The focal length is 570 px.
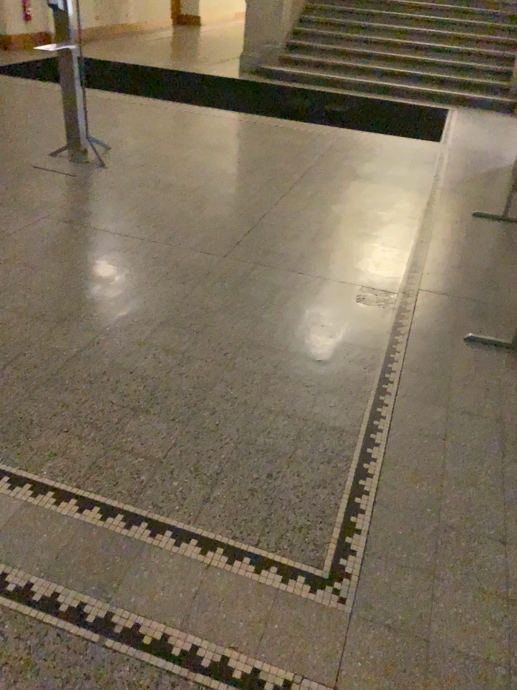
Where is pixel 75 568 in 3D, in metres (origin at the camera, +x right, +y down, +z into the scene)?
(-0.50, 0.63, 1.56)

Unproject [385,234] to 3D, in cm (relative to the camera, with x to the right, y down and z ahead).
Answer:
(84, -68, 374)

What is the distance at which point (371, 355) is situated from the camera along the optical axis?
100 inches

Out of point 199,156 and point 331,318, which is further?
point 199,156

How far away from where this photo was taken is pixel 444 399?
2320 millimetres

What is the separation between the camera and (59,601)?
1462 mm

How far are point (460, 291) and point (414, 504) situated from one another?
1.65 m

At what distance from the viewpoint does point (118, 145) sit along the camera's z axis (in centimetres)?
498

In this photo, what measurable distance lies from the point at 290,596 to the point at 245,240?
238 centimetres

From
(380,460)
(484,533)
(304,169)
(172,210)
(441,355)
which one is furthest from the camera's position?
(304,169)

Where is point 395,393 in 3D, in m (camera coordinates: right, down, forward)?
(0.57, 0.23, 2.33)

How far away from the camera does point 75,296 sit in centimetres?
278

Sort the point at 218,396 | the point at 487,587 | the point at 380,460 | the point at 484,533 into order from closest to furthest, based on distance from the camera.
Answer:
the point at 487,587
the point at 484,533
the point at 380,460
the point at 218,396

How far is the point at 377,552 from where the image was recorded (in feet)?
5.46

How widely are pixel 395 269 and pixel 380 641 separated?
2.26 metres

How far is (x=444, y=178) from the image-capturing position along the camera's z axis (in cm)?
492

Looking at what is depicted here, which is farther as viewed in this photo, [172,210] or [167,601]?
[172,210]

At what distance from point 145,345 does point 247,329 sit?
48cm

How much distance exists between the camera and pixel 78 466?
1.86 metres

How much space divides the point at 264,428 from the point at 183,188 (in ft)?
8.60

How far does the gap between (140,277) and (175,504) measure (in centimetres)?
153

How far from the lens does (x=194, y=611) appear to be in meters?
1.47

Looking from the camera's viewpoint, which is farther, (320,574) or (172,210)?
(172,210)
